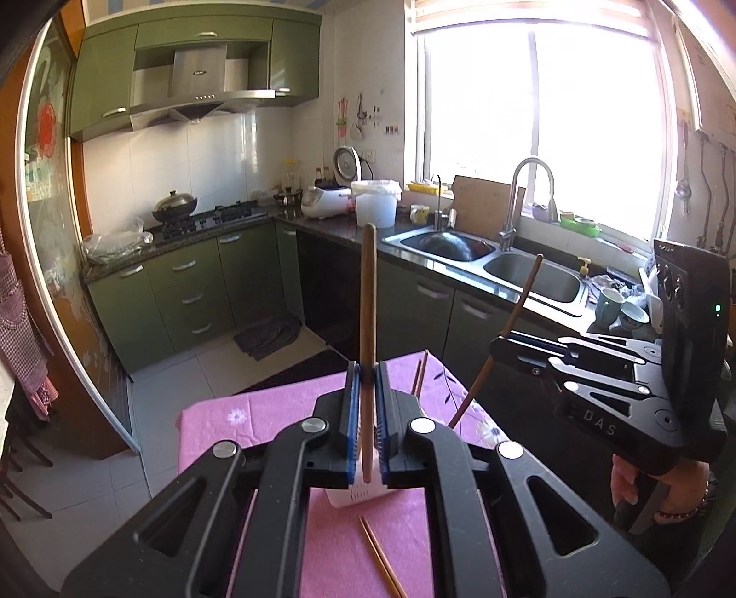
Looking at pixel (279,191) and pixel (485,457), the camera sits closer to pixel (485,457).
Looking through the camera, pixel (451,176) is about 57.1 in away.
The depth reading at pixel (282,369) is 63.9 in.
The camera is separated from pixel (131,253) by 46.7 in.
